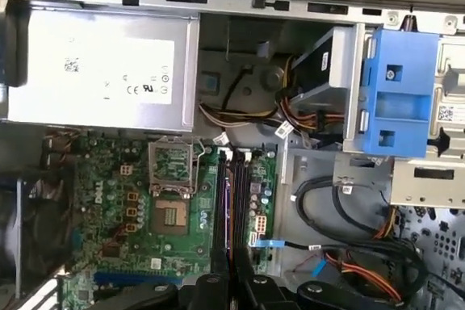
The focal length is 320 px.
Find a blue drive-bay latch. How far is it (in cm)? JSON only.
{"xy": [397, 80], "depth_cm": 21.2}
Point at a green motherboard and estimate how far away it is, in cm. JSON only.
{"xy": [140, 231], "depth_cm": 37.4}
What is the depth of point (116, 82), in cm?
21.9
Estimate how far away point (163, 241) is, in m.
0.376
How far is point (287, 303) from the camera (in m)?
0.098
